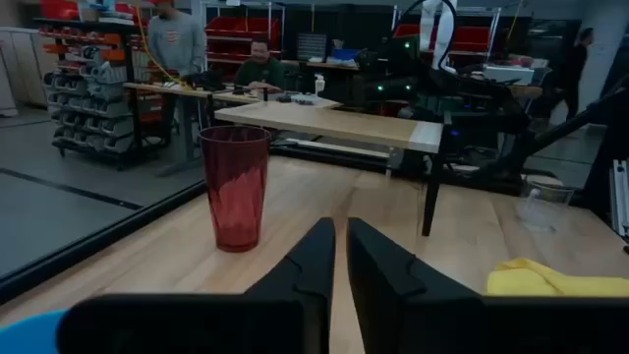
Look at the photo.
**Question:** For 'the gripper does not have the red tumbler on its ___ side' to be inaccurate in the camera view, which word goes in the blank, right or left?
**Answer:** left

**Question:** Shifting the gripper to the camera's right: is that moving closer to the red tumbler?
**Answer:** no

